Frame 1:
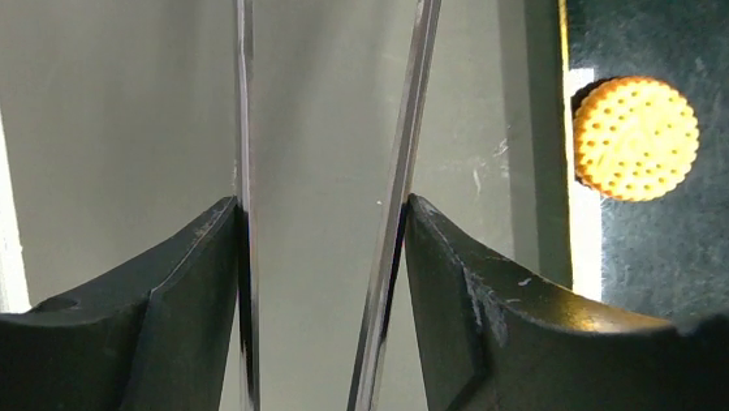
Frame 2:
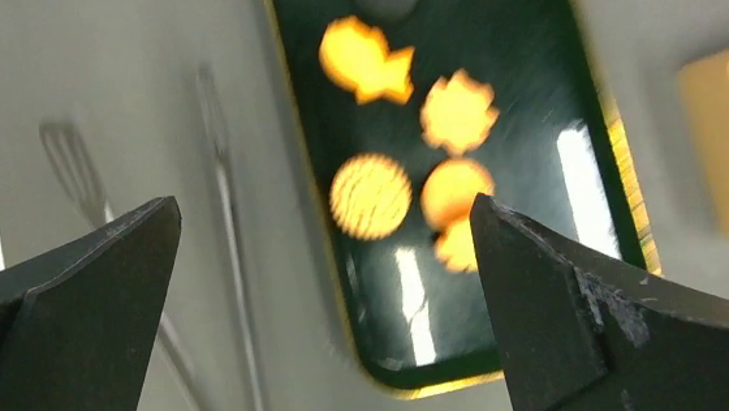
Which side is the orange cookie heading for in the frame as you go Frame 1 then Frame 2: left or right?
Left
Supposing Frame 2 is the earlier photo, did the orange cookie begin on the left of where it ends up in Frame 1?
Yes
